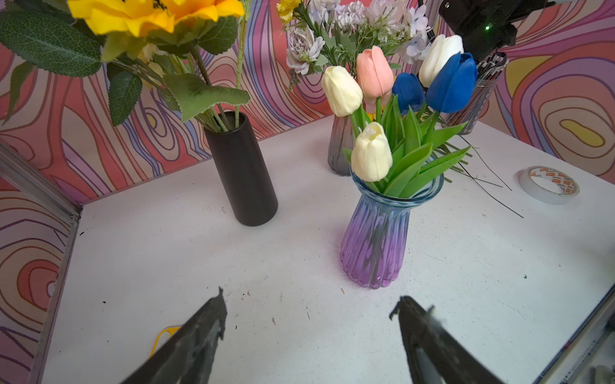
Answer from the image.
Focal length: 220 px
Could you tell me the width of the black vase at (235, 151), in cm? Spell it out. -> Eight centimetres.
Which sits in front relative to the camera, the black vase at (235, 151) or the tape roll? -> The black vase.
